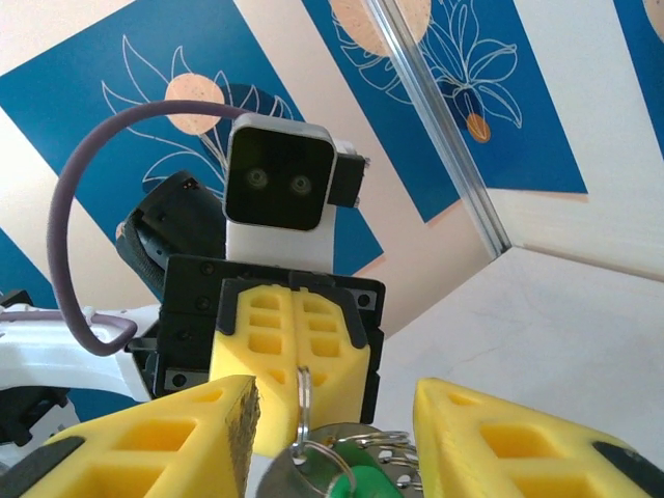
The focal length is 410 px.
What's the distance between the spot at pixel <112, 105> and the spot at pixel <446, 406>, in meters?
0.770 meters

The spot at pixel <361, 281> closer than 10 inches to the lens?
yes

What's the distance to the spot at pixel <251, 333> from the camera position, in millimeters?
129 millimeters

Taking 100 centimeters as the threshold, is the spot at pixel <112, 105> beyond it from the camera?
no

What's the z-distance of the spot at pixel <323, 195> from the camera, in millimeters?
172 millimeters

